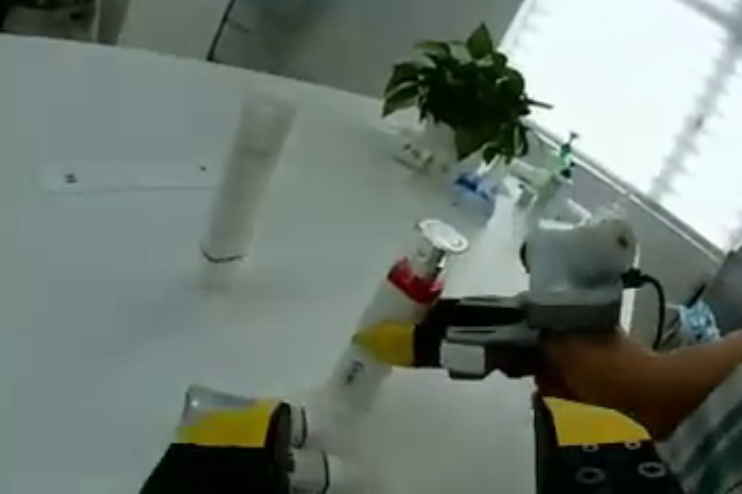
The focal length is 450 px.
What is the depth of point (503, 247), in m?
0.88
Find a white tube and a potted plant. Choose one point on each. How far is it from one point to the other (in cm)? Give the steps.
White tube: pixel (266, 117), depth ≈ 33.3 cm
Potted plant: pixel (463, 85), depth ≈ 97.7 cm
Offset across the image ≈ 30.4 cm
Depth offset = 97.7 - 33.3 = 64.4 cm
Distance = √(offset across the image² + depth offset²) = √(30.4² + 64.4²) = 71.2 cm
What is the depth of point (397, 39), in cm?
275.7
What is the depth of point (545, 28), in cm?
234.8
